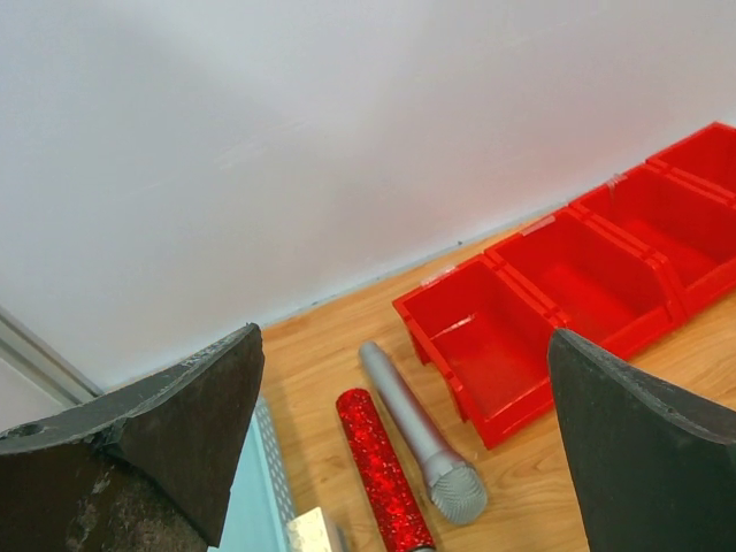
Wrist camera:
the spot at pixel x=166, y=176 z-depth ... 57.7 cm
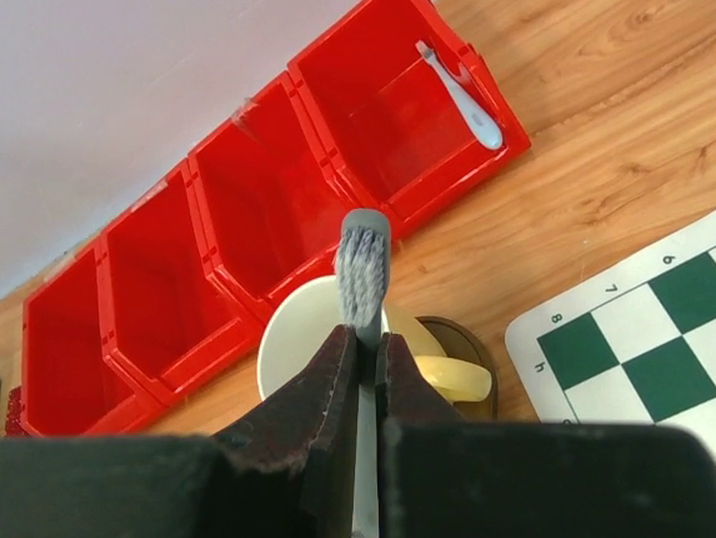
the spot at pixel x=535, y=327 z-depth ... 33.9 cm
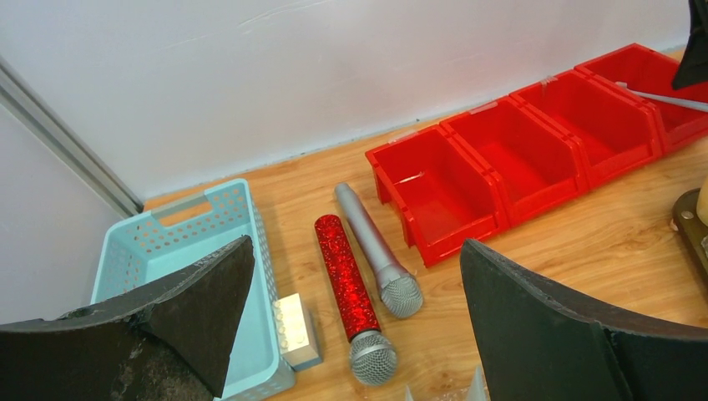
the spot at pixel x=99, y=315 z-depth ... 7.2 cm
